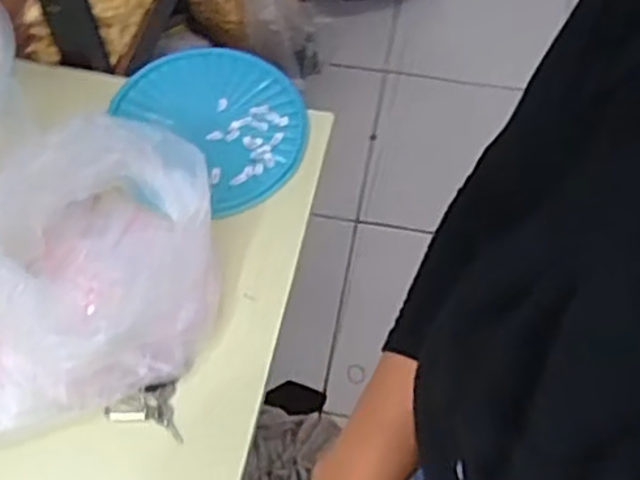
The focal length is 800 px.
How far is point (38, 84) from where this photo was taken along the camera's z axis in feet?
2.90

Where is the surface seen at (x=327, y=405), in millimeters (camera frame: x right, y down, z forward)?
(13, 298, 1453)

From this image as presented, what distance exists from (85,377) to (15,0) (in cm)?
69.3

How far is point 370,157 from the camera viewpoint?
1717mm

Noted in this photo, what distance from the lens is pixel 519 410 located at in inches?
10.48

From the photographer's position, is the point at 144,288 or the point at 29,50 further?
the point at 29,50

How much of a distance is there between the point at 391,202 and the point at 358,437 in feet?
4.04

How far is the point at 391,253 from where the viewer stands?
162.8 cm

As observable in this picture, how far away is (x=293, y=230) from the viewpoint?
775 millimetres

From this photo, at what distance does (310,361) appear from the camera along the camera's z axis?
1500mm

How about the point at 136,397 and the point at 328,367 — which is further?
the point at 328,367

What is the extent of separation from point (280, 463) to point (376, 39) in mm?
970

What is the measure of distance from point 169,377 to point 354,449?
28.5cm

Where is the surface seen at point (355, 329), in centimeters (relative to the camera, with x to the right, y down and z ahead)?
(6.9, 17.2, 154.3)

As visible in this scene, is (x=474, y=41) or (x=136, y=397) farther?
(x=474, y=41)

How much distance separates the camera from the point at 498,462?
10.52 inches

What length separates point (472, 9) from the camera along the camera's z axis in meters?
1.89

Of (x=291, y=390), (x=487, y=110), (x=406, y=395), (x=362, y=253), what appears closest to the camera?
(x=406, y=395)

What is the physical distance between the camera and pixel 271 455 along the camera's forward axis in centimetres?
137.5

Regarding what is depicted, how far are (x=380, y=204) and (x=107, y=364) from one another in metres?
1.05

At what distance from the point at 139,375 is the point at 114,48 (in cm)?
44.7

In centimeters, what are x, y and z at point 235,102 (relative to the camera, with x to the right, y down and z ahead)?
(-8.9, -14.6, 83.9)

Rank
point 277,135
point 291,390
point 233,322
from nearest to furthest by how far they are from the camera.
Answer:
1. point 233,322
2. point 277,135
3. point 291,390
